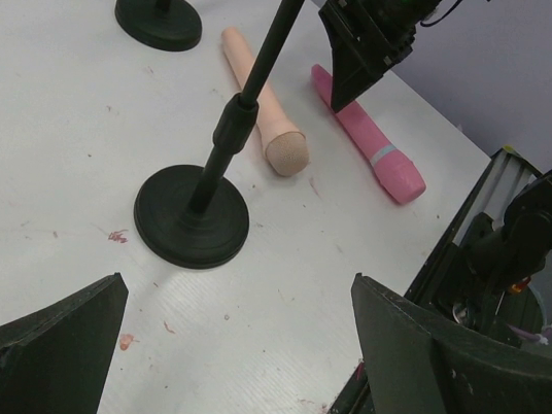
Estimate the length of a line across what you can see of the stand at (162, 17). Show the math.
Real size: about 10.8 cm
Edge pixels: (116, 17), (199, 17)
Apparent size = 199 - 116 = 83 px
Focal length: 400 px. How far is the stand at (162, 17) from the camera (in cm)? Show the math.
Distance from the camera = focal length * real size / apparent size = 400 * 10.8 / 83 = 52.0 cm
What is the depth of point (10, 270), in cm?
30.5
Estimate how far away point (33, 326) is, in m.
0.10
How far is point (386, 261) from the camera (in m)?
0.46
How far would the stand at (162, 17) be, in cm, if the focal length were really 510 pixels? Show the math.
Distance from the camera = focal length * real size / apparent size = 510 * 10.8 / 83 = 66.4 cm
